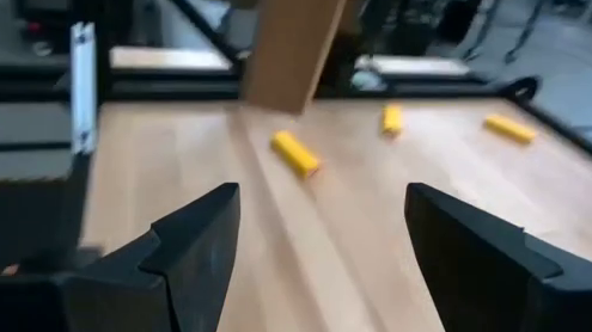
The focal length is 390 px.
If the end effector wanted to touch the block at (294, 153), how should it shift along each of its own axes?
0.3 centimeters to the left, 13.3 centimeters down, 32.8 centimeters forward
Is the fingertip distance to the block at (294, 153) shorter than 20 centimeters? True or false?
false
